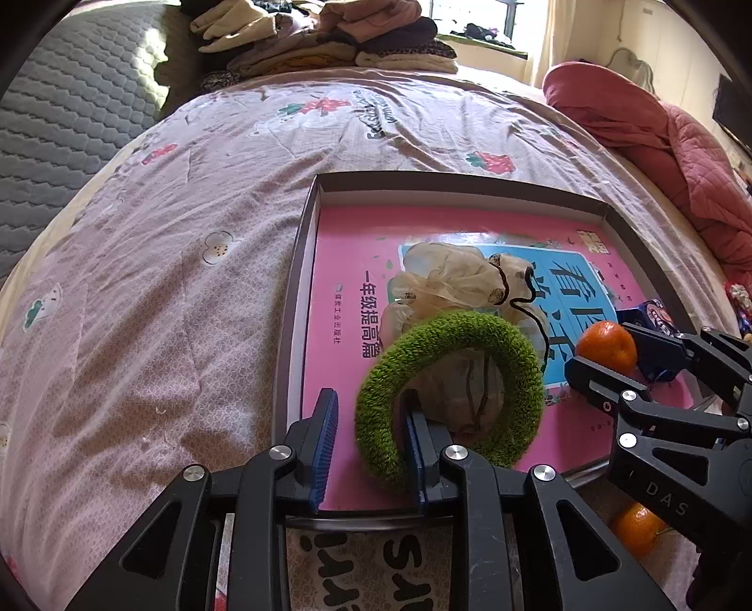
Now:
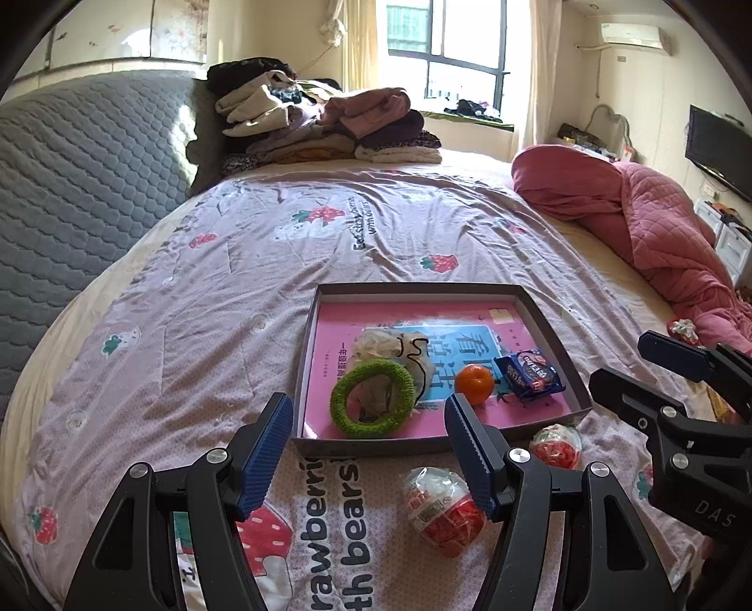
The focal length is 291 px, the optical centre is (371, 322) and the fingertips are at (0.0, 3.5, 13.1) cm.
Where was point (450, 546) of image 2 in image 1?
out of view
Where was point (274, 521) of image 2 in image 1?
out of view
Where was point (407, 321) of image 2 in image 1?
[471, 236]
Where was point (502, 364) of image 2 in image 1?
[626, 321]
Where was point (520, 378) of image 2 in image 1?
[659, 349]
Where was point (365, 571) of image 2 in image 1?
out of view
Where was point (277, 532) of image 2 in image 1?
out of view
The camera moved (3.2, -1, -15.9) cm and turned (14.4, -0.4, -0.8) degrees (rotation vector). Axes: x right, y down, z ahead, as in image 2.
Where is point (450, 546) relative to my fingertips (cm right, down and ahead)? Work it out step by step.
Match in image 1: out of view, so can't triangulate
Depth by eye ≈ 15.2 cm
Right of the camera ≈ 5.5 cm
Down from the camera ≈ 15.5 cm
From the fingertips = (right, down, depth) - fingertips = (5.5, 15.5, 15.2) - (0.0, 3.5, 13.1) = (5.5, 12.0, 2.1) cm
Between the fingers? no
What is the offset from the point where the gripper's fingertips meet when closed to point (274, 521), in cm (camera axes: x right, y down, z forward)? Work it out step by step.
Match in image 1: out of view, so can't triangulate
Depth by eye ≈ 18.2 cm
Right of the camera ≈ -7.7 cm
Down from the camera ≈ 15.9 cm
From the fingertips = (right, down, depth) - fingertips = (-7.7, 15.9, 18.2) - (0.0, 3.5, 13.1) = (-7.7, 12.4, 5.1) cm
Between the fingers? no
